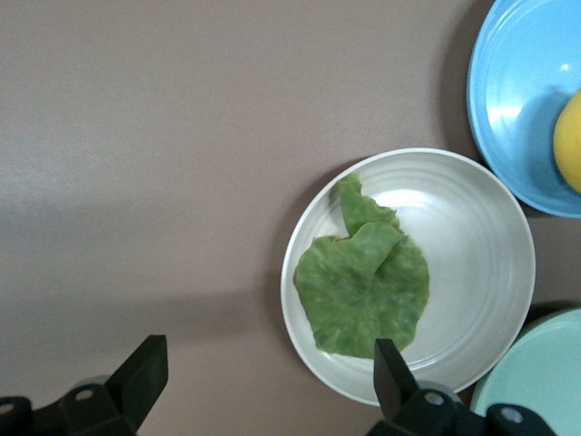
The estimated depth of the spot at (426,343) from the camera is 289 millimeters.
Seen from the camera, the spot at (300,381) lies at a depth of 287 millimeters.
The distance from the camera to the spot at (388,36) exceeds that to the spot at (411,396) by 150 millimeters.
The distance of the spot at (48,297) from the spot at (222,326) is about 128 millimeters.
The distance between the lens and the spot at (48,297) is 254 millimeters.
A straight line from the spot at (337,61) to the spot at (300,381) would be 252 millimeters long.
From the lens, the spot at (337,61) is about 258 millimeters away.
The spot at (222,326) sits 273 millimeters from the camera.
